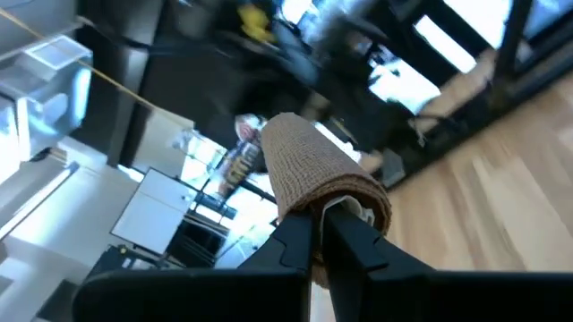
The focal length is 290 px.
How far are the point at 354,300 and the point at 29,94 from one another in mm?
3691

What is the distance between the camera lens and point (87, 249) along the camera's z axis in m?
4.150

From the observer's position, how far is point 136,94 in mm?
3778

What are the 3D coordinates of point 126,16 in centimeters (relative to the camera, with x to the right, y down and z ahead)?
(-182.4, -166.3, 321.8)

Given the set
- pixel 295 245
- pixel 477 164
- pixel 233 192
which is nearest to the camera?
pixel 295 245

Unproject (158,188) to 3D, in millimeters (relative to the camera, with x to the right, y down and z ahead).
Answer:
(-2085, 383, 4591)

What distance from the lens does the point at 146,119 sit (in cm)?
408.4

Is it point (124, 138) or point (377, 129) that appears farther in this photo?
point (124, 138)

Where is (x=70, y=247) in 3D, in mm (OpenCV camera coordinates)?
(-3113, 1183, 4071)

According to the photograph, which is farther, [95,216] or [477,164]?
[95,216]

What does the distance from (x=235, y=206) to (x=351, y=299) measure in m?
5.134

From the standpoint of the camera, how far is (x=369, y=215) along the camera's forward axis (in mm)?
106

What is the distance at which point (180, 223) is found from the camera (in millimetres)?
4612

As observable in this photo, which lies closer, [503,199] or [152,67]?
[503,199]

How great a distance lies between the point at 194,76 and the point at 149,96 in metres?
0.744

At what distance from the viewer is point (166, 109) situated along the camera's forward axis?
12.602 ft

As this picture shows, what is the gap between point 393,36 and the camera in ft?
2.523

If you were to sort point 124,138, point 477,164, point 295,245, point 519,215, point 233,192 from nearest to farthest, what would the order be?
1. point 295,245
2. point 519,215
3. point 477,164
4. point 233,192
5. point 124,138

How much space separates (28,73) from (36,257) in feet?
9.394

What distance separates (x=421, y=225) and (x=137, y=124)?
4.462 metres

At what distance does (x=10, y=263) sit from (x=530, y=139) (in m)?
5.944

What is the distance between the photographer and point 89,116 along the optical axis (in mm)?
4179

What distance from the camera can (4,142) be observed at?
281.3cm
